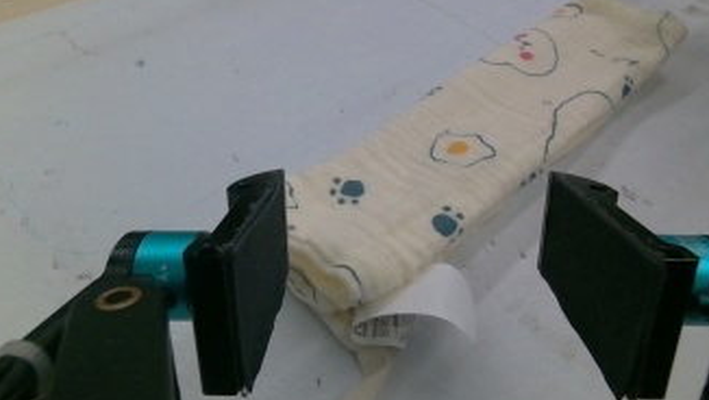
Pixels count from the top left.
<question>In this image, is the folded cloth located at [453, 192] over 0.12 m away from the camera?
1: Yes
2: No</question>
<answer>1</answer>
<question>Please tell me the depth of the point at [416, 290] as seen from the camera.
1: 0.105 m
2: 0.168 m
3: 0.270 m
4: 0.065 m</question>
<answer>2</answer>
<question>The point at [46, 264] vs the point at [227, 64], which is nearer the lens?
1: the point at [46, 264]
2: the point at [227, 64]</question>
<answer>1</answer>
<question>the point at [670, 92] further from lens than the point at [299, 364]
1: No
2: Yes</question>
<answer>2</answer>
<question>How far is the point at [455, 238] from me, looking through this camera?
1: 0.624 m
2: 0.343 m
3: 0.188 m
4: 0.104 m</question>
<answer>3</answer>
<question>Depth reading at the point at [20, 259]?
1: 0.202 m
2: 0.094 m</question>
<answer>1</answer>
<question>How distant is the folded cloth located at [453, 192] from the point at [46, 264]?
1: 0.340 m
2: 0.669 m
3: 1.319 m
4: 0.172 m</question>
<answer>4</answer>
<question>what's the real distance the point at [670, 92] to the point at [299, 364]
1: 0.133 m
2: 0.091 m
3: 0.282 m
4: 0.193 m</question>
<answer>3</answer>
